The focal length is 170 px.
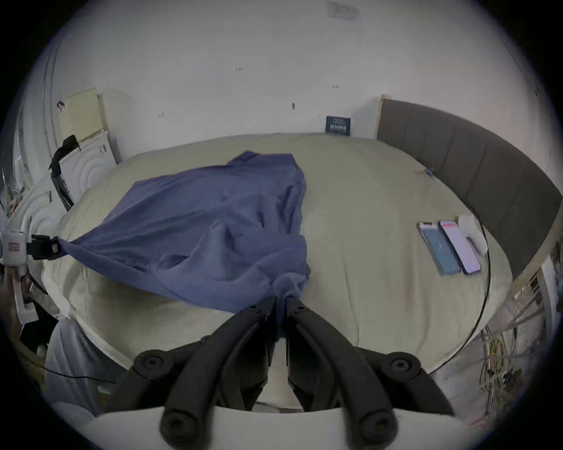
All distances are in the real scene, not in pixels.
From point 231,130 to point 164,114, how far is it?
561 millimetres

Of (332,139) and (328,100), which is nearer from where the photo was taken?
(332,139)

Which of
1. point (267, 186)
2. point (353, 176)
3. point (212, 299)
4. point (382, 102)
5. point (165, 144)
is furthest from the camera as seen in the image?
point (165, 144)

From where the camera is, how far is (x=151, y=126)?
890 millimetres

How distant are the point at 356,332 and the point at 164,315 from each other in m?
0.248

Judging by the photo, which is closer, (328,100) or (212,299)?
(212,299)

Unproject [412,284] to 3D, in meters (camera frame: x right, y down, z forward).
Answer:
(0.209, 0.095, 0.202)

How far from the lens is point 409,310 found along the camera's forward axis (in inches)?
6.86

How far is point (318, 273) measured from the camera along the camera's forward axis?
23.7 centimetres

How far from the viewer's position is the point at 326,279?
22.9 centimetres

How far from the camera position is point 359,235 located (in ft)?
0.934

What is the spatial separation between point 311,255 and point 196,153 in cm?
75.9

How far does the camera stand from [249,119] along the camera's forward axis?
948 mm

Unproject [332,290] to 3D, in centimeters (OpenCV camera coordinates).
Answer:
(7.2, 9.1, 21.5)

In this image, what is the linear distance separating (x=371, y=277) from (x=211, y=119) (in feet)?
4.032

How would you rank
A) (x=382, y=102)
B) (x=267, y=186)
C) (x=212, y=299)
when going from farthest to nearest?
(x=382, y=102) > (x=267, y=186) > (x=212, y=299)

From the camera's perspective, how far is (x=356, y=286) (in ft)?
0.710

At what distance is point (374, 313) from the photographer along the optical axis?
184 millimetres

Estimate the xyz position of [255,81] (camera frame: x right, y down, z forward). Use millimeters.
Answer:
(-161, -898, 776)

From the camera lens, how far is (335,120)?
37.06 inches

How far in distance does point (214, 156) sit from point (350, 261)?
0.647 m

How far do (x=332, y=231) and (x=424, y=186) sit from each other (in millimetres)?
402

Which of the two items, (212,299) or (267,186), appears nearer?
(212,299)
